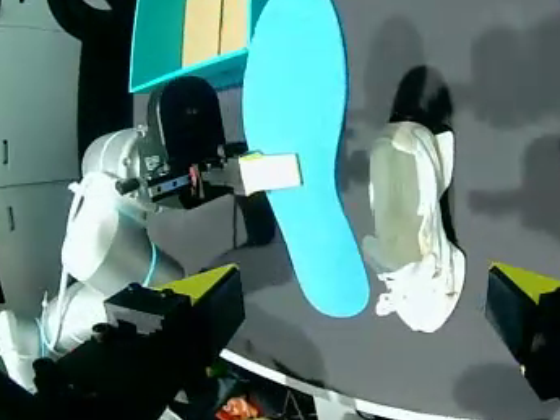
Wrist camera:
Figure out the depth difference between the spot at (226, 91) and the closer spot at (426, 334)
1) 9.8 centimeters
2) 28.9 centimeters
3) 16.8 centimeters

3)

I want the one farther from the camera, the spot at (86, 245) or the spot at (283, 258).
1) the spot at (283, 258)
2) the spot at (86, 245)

1)

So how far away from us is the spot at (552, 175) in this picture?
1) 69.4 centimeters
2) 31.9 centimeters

2)

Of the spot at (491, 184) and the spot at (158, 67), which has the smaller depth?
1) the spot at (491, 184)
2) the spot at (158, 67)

1)

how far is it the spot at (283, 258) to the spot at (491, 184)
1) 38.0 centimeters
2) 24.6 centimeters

1)

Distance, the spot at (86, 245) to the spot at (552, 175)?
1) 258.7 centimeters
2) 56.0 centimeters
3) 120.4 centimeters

2)

